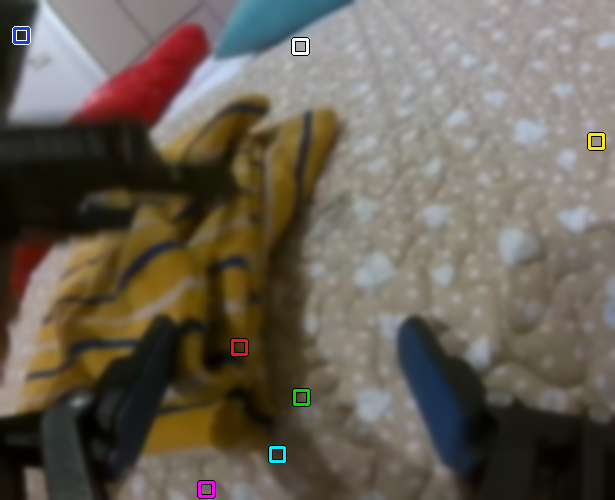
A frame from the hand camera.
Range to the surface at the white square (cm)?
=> about 44.4 centimeters
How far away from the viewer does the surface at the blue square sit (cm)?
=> about 9.9 centimeters
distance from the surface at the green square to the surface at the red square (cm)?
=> about 3.0 centimeters
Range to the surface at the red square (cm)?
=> about 13.1 centimeters
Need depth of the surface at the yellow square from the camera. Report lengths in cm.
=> about 11.8 centimeters
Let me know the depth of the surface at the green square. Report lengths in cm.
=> about 13.4 centimeters
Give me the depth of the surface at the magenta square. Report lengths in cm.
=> about 12.5 centimeters
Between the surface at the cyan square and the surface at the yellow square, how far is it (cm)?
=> about 17.6 centimeters
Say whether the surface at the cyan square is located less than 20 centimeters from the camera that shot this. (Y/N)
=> Y
